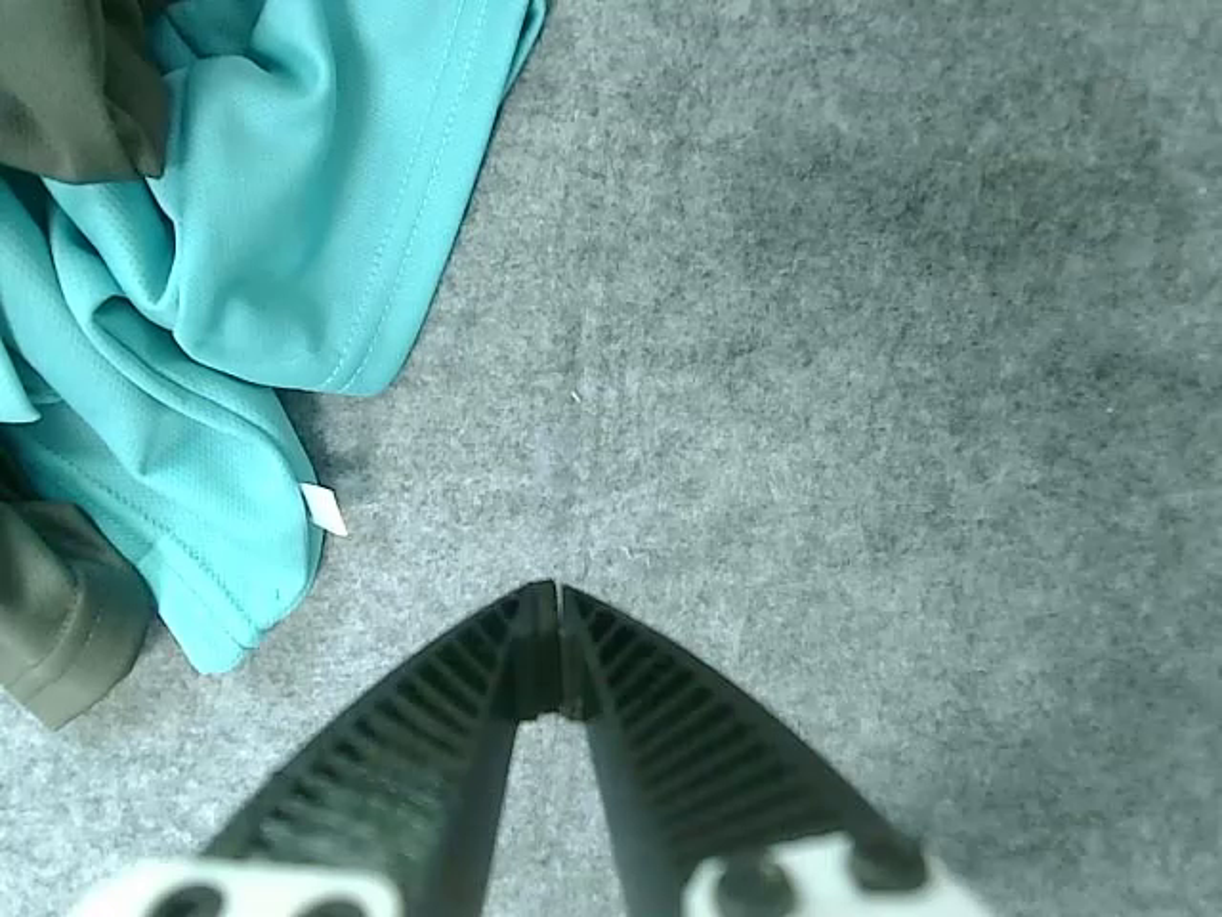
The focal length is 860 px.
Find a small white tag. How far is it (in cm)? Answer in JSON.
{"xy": [321, 509], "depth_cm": 22.5}
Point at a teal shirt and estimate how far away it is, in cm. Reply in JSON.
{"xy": [228, 247], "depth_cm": 18.7}
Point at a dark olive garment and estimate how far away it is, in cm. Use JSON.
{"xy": [56, 75], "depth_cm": 15.5}
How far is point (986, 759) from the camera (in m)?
0.241
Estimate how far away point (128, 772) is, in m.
0.259
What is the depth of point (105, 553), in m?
0.230
